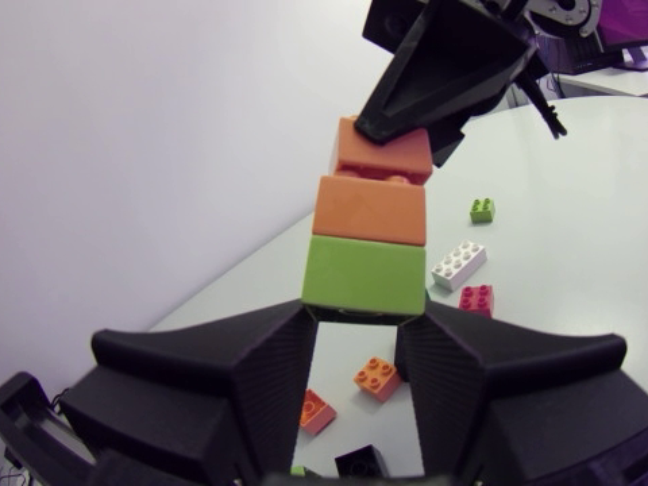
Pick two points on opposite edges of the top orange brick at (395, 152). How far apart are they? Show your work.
Physical size: about 3.1 cm
Opposite edges: (336, 144), (430, 157)
Size in the image = sqrt((430 - 336)^2 + (157 - 144)^2) = 95 px
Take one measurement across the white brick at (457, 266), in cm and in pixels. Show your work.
Physical size: about 6.9 cm
Opposite edges: (437, 285), (481, 244)
Size in the image = sqrt((481 - 437)^2 + (285 - 244)^2) = 60 px
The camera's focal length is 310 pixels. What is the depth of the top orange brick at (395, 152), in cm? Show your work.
Distance from the camera = focal length * physical size / size in the image = 310 * 3.1 / 95 = 10.1 cm
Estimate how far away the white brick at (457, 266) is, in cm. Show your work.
Distance from the camera = focal length * physical size / size in the image = 310 * 6.9 / 60 = 35.6 cm
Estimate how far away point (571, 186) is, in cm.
37.8
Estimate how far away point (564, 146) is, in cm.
49.1
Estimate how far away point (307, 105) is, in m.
0.711
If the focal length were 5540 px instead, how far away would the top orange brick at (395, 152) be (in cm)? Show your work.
Distance from the camera = focal length * physical size / size in the image = 5540 * 3.1 / 95 = 180.8 cm
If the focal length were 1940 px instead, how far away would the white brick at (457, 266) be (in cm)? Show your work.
Distance from the camera = focal length * physical size / size in the image = 1940 * 6.9 / 60 = 223.1 cm
